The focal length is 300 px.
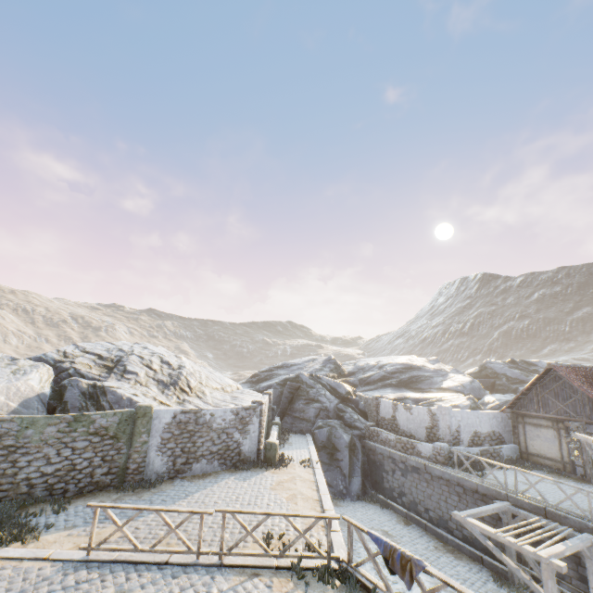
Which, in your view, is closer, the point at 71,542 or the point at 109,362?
the point at 71,542

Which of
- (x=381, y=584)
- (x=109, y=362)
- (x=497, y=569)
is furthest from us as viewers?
(x=109, y=362)

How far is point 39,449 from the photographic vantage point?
36.1 feet

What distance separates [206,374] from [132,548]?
21499 mm

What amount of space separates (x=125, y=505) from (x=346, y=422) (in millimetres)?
18072

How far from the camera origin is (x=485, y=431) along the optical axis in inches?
736

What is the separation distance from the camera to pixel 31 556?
7738 mm

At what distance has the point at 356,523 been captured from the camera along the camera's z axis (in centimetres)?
789

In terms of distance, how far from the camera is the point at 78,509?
34.0ft

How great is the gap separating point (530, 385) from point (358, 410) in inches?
488

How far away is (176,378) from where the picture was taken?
2152 cm

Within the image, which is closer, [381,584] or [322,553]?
[381,584]

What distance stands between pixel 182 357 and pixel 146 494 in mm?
15832

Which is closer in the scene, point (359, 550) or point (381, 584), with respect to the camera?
point (381, 584)

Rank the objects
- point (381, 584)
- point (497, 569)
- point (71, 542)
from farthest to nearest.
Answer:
point (497, 569) → point (71, 542) → point (381, 584)

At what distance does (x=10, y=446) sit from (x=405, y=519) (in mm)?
19647

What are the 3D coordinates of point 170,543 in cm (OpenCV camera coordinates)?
(-368, 719, 863)

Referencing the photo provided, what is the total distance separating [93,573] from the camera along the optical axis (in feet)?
24.0

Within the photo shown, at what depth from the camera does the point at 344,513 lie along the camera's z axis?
17.8 m

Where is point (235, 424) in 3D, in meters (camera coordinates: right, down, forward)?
(-3.18, 6.73, 15.55)

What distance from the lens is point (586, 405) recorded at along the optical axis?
15836mm

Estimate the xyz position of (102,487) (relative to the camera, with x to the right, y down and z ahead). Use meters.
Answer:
(-7.79, 7.68, 11.91)

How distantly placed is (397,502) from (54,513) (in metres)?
17.7
